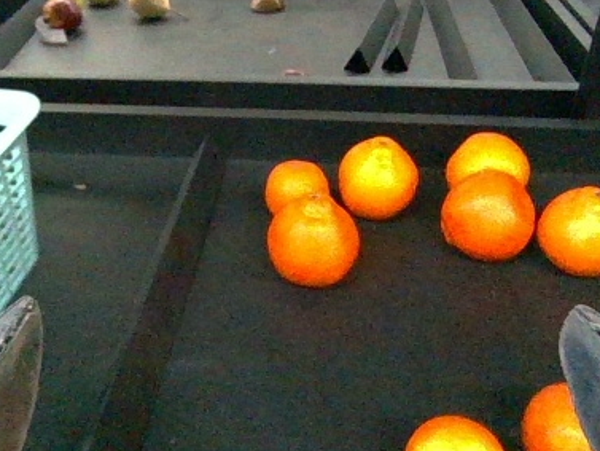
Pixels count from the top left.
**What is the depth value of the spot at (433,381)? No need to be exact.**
60 cm

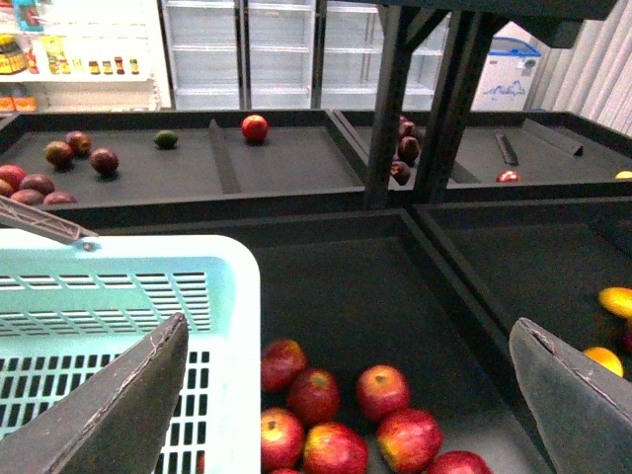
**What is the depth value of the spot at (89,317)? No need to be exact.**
38 cm

